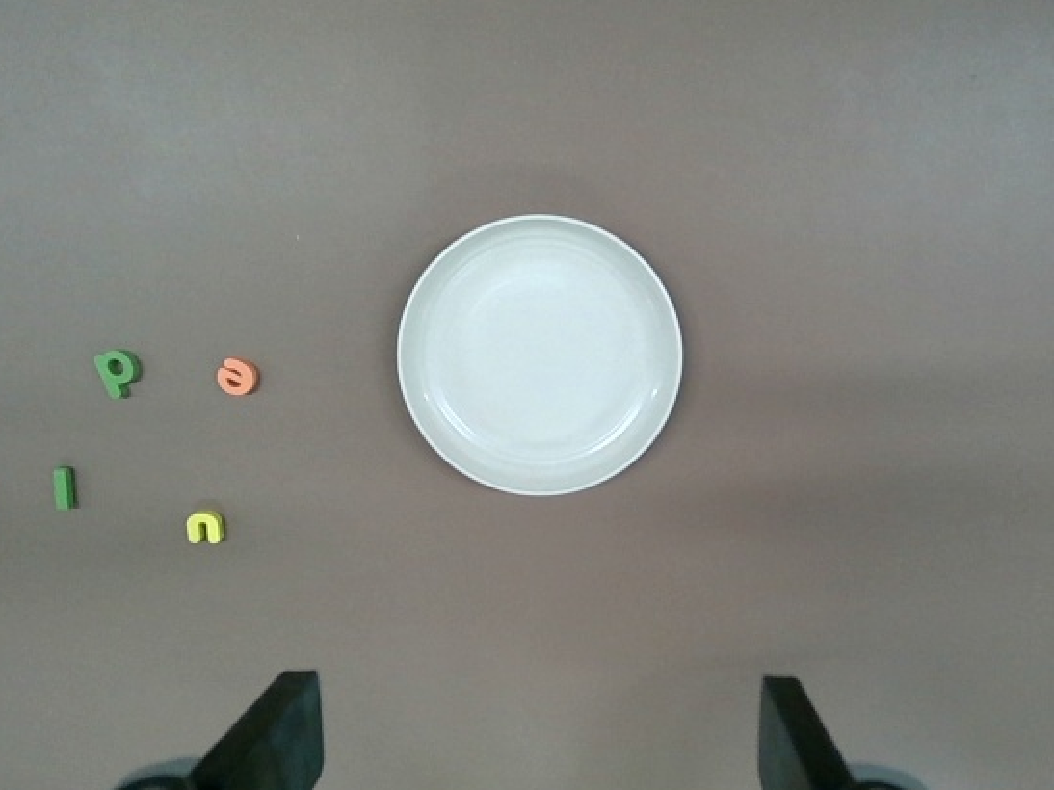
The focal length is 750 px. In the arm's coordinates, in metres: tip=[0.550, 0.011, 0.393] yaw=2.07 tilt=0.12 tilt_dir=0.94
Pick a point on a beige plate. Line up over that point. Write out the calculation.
Beige plate: pixel (540, 355)
Going straight down, the gripper lands at: (547, 381)
Error right in the picture ≈ -0.005 m
Error up in the picture ≈ 0.019 m
Picture right, in the arm's axes = (cos(yaw), sin(yaw)) = (cos(2.07), sin(2.07)) = (-0.479, 0.878)
Picture up, in the arm's axes = (-sin(yaw), cos(yaw)) = (-0.878, -0.479)
Move = error right × picture right + error up × picture up = -0.005 × (-0.479, 0.878) + 0.019 × (-0.878, -0.479) = (-0.014, -0.013) m
Goal = tip + move = (0.550, 0.011) + (-0.014, -0.013) = (0.536, -0.002) m
Distance to move = √((-0.014)² + (-0.013)²) = 0.019 m
Lined up already (within 0.02 m)? 0.019 < 0.02, so yes
